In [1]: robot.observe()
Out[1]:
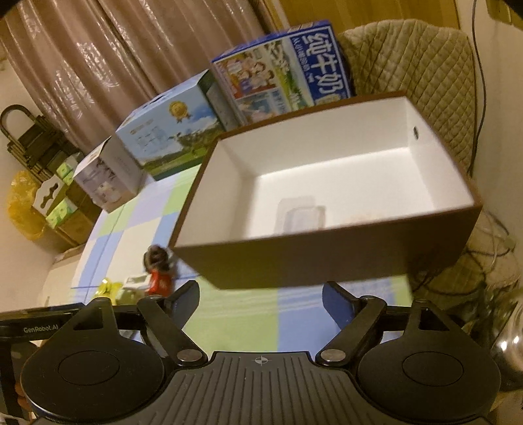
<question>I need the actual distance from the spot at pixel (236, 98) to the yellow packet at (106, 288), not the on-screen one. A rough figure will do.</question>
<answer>513 millimeters.</answer>
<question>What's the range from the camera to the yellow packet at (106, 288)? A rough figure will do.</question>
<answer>396 millimeters.</answer>
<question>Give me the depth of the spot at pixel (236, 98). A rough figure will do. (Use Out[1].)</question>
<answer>539 millimeters.</answer>
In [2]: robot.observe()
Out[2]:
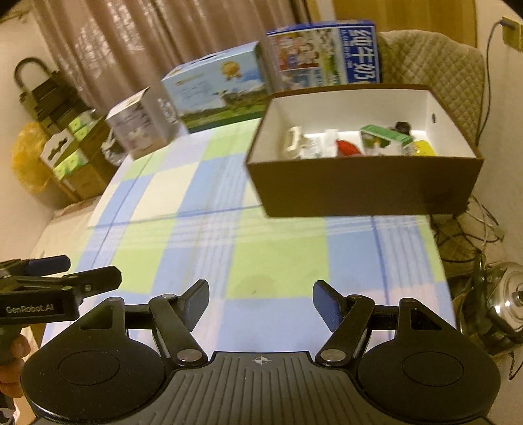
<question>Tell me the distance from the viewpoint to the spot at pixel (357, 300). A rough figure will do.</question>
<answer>90 millimeters.</answer>
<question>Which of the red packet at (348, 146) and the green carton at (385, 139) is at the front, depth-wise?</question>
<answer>The green carton.</answer>
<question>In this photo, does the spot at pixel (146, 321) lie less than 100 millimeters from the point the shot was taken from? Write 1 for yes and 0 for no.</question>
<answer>1</answer>
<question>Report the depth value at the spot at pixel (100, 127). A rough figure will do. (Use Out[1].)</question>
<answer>1445 millimeters.</answer>
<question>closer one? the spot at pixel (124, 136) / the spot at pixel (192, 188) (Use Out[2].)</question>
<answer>The spot at pixel (192, 188).</answer>
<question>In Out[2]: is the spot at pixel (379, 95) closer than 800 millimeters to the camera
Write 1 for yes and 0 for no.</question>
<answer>1</answer>
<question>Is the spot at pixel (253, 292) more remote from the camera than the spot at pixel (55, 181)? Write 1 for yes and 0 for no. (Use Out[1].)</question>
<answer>0</answer>
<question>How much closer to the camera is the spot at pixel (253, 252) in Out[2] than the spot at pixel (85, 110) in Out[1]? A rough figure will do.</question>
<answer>943 millimeters.</answer>
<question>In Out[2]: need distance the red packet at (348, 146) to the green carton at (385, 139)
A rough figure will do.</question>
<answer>74 millimeters.</answer>
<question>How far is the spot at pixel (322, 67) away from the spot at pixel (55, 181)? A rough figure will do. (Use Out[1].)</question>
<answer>1780 millimeters.</answer>
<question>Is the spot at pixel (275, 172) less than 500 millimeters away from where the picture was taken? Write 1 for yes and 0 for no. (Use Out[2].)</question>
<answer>1</answer>
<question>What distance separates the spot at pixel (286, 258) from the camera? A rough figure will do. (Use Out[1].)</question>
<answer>254 millimeters.</answer>
